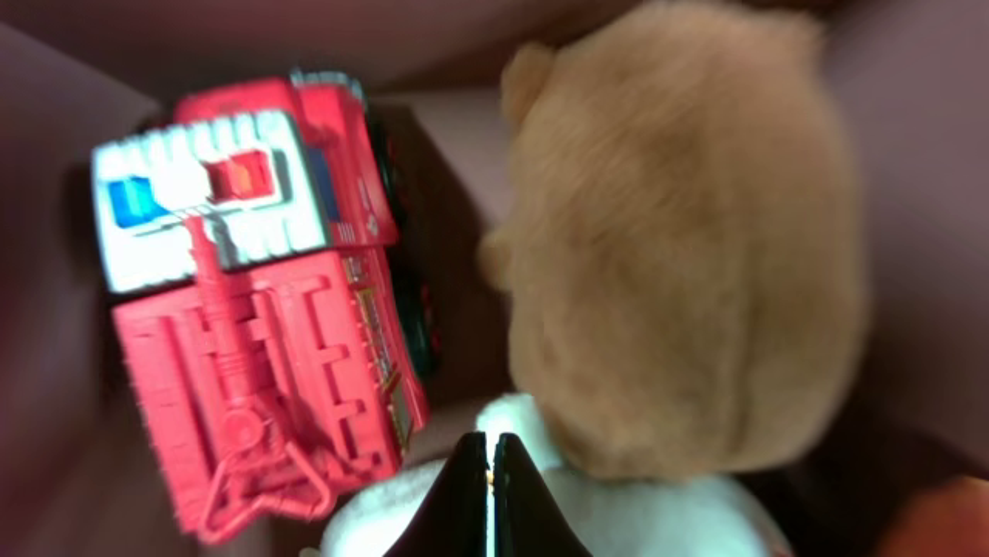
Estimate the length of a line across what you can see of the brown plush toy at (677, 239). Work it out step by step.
Real size ≈ 9.3 cm
Edge pixels: (479, 255), (858, 226)
Apparent size = sqrt((858 - 479)^2 + (255 - 226)^2) = 380 px
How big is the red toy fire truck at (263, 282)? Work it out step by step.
Real size ≈ 9.2 cm
Edge pixels: (214, 90), (323, 516)
Apparent size = sqrt((323 - 214)^2 + (516 - 90)^2) = 440 px
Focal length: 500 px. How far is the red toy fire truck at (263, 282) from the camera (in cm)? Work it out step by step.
Depth = focal length * real size / apparent size = 500 * 9.2 / 440 = 10.5 cm
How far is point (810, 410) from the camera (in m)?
0.09
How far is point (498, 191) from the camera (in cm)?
16.2
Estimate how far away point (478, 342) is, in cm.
16.2
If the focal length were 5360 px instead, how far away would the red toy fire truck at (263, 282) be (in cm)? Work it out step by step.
Depth = focal length * real size / apparent size = 5360 * 9.2 / 440 = 112.1 cm
